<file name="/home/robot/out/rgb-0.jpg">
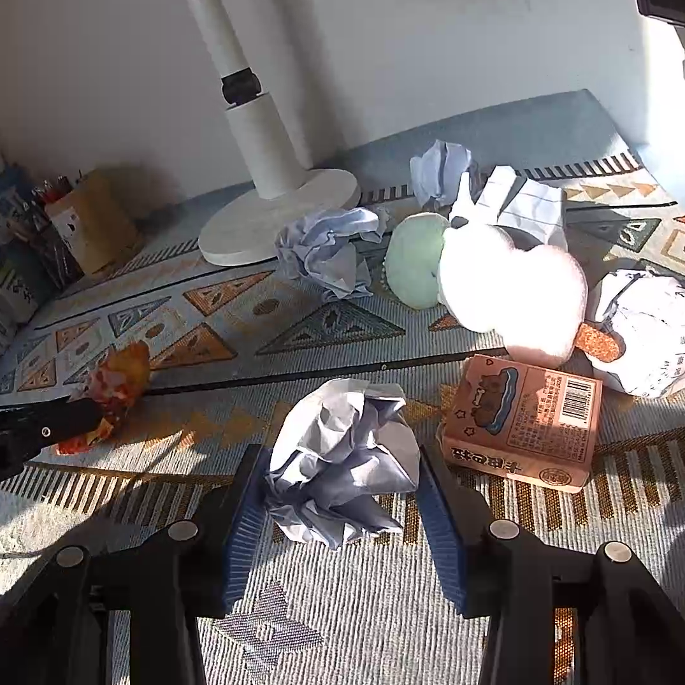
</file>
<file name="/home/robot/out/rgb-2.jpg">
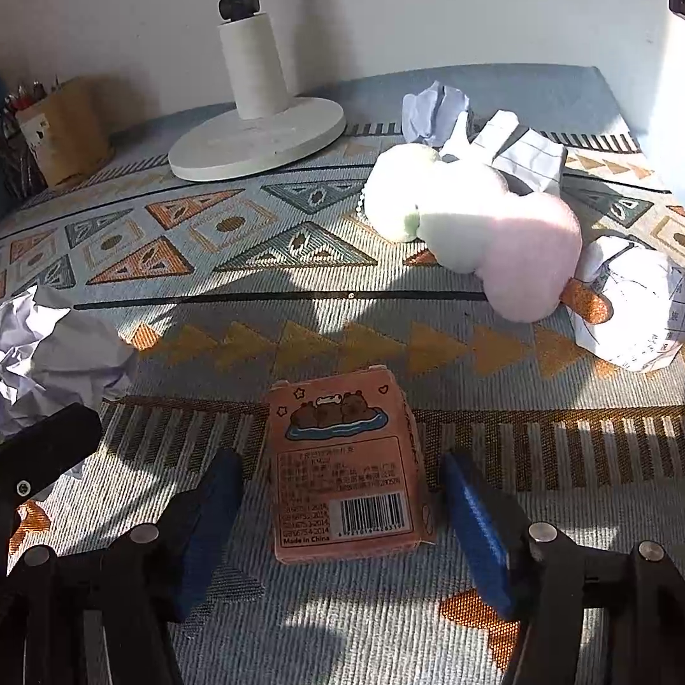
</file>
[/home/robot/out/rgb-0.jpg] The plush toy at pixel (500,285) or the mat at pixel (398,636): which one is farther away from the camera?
The plush toy.
